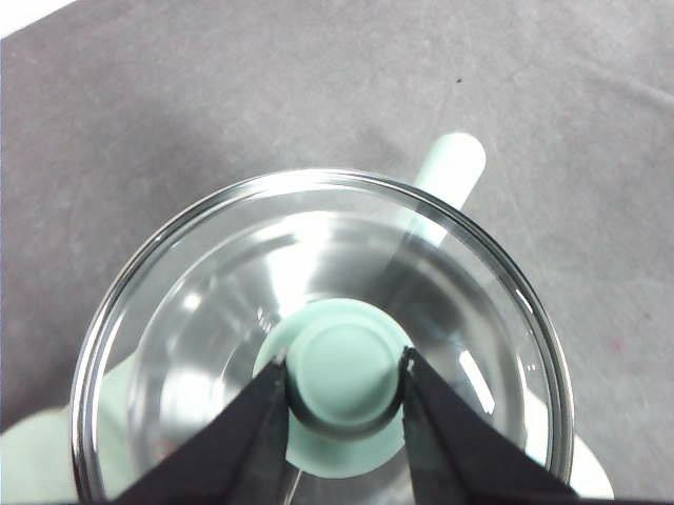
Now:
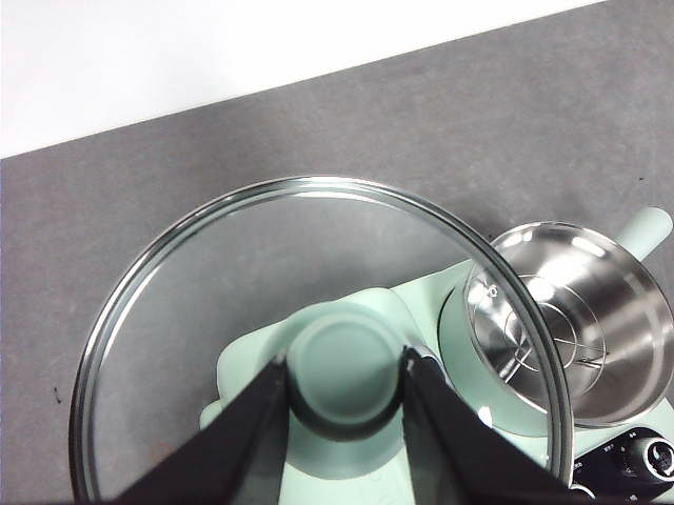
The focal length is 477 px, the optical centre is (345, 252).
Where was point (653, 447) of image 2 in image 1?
out of view
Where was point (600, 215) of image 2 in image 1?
[416, 148]
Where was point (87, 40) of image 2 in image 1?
out of view
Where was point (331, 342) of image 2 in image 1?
moved
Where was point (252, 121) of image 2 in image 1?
out of view
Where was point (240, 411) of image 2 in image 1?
on the gripper
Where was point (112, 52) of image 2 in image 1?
out of view
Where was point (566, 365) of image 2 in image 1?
hidden
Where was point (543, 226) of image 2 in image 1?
hidden
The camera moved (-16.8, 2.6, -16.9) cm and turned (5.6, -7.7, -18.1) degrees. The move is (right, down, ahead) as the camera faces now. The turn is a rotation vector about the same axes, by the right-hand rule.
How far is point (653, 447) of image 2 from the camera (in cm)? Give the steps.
Match in image 1: out of view, so can't triangulate
Depth by eye ≈ 38.3 cm
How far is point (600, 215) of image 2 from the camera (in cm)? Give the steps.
Match in image 1: (416, 148)
Lens distortion: small
Corrected for the turn = (416, 148) rotated by (-5.6, 7.7, 18.1) degrees = (503, 230)
Shift in x = 503 - 600 = -97 px
Pixels from centre = 503 - 345 = 158 px
Depth = (focal length × move right - pixels from centre × move ahead) / shift = (477 × (-16.8) - 158 × (-16.9)) / (-97) = (-8013.6 - (-2670.2)) / (-97) = -5343.4 / (-97) = 55.1 cm
